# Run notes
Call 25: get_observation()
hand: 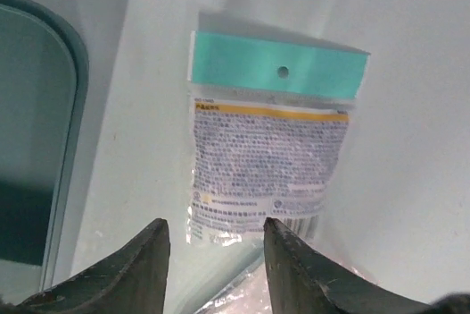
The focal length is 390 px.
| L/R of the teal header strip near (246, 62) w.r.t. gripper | right |
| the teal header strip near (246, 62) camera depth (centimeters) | 16.1 |
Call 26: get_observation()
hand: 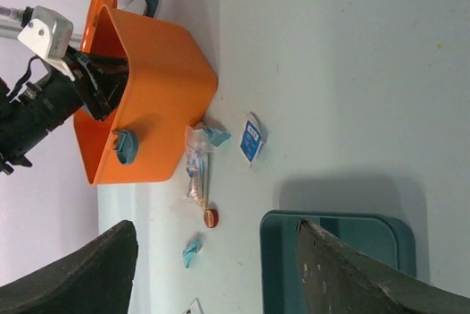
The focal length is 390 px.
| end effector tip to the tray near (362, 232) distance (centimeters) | 22.3 |
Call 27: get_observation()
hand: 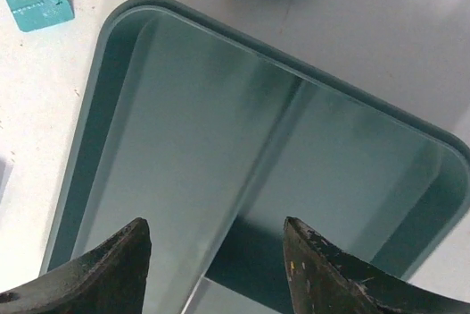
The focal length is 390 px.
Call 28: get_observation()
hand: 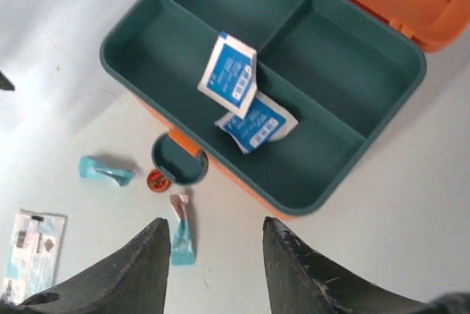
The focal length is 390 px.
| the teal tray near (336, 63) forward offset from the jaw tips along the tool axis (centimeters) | 18.4 |
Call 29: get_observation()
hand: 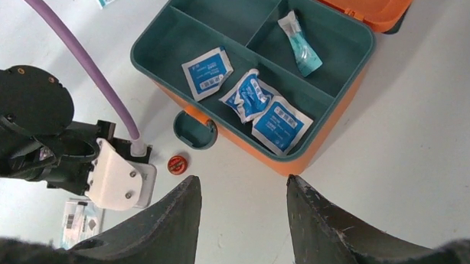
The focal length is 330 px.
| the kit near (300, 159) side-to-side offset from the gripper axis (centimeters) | right by 5.3 |
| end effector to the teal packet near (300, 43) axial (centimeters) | 20.9 |
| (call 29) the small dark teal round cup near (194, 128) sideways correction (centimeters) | left by 5.1 |
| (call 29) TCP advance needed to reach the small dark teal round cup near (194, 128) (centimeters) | 14.4 |
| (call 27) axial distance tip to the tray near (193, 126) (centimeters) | 5.4 |
